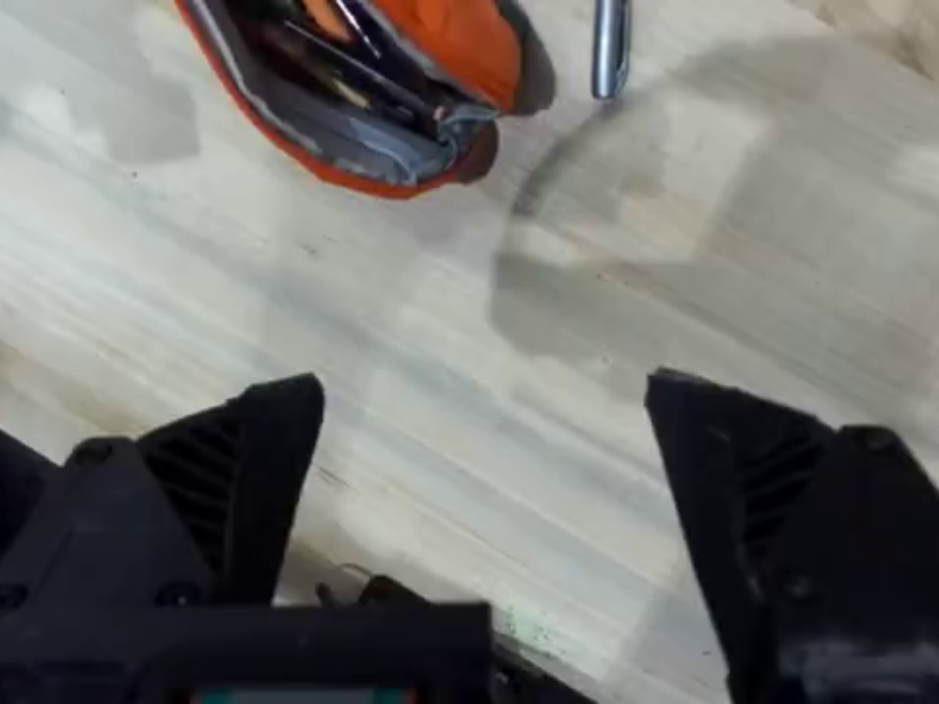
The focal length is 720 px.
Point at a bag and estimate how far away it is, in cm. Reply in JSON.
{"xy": [374, 81], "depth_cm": 32.0}
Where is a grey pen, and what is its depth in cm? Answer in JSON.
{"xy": [617, 36], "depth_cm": 31.1}
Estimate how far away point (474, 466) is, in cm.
41.2
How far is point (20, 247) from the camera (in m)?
0.443
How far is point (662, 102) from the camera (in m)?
0.324
